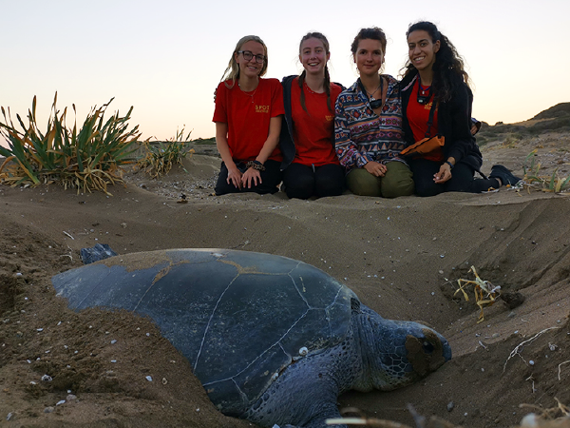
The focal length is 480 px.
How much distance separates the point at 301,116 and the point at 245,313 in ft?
9.41

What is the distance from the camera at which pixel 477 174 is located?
6785 mm

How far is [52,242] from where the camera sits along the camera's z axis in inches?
125

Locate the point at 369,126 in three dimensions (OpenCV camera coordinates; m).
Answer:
(0.75, -0.78, 4.23)

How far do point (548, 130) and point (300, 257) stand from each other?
13.5 meters

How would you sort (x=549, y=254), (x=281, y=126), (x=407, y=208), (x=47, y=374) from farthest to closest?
(x=281, y=126) > (x=407, y=208) > (x=549, y=254) > (x=47, y=374)

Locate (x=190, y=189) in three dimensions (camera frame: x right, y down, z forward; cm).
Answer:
(-124, -32, 629)

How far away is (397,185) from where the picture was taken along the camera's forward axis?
409cm

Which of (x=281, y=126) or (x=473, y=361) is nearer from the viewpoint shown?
(x=473, y=361)

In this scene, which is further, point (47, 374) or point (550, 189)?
point (550, 189)

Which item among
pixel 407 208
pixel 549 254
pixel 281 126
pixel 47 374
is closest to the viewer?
pixel 47 374

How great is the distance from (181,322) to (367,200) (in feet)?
8.39

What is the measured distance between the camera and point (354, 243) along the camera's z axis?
3.31 metres

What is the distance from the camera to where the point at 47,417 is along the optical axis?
1394mm

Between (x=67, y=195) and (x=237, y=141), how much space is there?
160cm

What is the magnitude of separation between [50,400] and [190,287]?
612 millimetres

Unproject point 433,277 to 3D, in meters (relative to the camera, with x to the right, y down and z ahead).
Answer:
(0.92, 0.39, 2.90)

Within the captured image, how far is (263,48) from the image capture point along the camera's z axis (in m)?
4.28

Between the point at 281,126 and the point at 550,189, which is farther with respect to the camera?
the point at 281,126

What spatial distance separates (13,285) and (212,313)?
111cm

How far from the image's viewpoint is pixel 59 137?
4326 mm

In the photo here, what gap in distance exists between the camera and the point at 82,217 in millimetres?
3808

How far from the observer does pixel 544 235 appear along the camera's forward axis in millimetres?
2932
